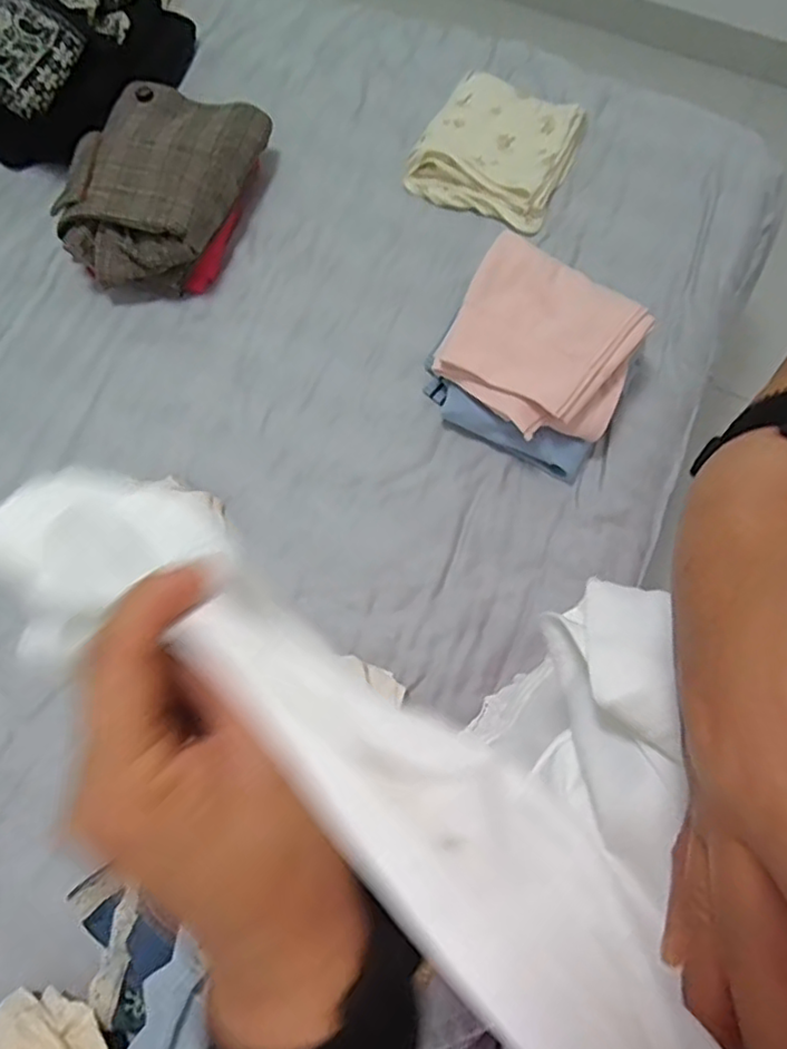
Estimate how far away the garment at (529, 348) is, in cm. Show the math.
Endpoints: (462, 302), (621, 393)
Actual size ≈ 20.8 cm
Apparent size = sqrt((621 - 462)^2 + (393 - 302)^2) = 183 px
Focal length ≈ 680 px
Depth = focal length * actual size / apparent size = 680 * 20.8 / 183 = 77.3 cm
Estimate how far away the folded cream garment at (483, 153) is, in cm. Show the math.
Endpoints: (425, 128), (564, 177)
Actual size ≈ 20.4 cm
Apparent size = sqrt((564 - 425)^2 + (177 - 128)^2) = 147 px
Depth = focal length * actual size / apparent size = 680 * 20.4 / 147 = 94.4 cm
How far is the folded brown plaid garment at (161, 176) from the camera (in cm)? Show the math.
Endpoints: (178, 90), (104, 289)
Actual size ≈ 27.4 cm
Apparent size = sqrt((178 - 104)^2 + (289 - 90)^2) = 212 px
Depth = focal length * actual size / apparent size = 680 * 27.4 / 212 = 87.9 cm
